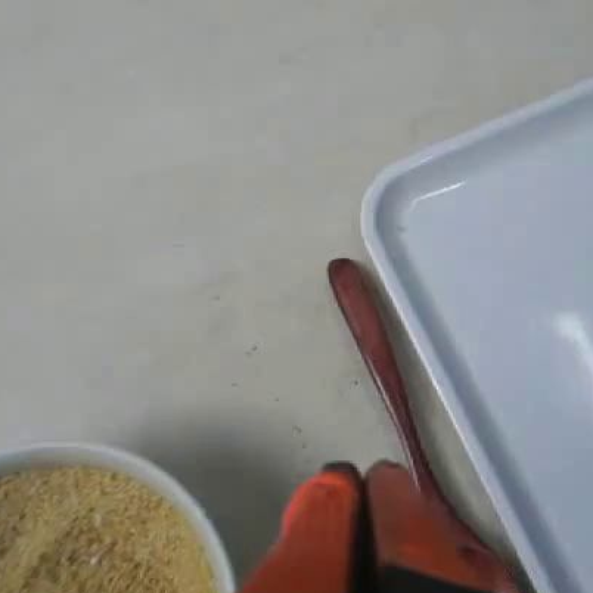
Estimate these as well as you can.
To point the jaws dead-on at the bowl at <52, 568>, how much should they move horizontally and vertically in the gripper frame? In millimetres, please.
Move the gripper 105 millimetres left and 92 millimetres down.
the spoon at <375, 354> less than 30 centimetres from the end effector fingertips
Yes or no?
yes
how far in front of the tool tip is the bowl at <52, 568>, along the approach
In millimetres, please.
Still 101 millimetres.
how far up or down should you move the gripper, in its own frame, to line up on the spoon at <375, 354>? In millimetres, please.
Move 46 millimetres down.
